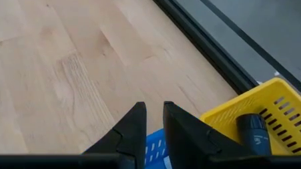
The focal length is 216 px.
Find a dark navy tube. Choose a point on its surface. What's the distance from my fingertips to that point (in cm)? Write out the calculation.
Where the fingertips would meet: at (153, 110), depth ≈ 10.9 cm
Dark navy tube: at (252, 133), depth ≈ 21.7 cm
Ahead = object depth - fingertip depth = 21.7 - 10.9 = 10.8 cm
Right of the fingertips ≈ 11.0 cm
Down from the fingertips ≈ 4.3 cm
Total distance = √(ahead² + right² + down²) = √(10.8² + 11.0² + 4.3²) = 16.0 cm
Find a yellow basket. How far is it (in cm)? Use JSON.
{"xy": [282, 108], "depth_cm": 22.8}
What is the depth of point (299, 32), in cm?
164.5
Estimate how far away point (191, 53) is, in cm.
30.9
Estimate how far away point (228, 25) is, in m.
1.633
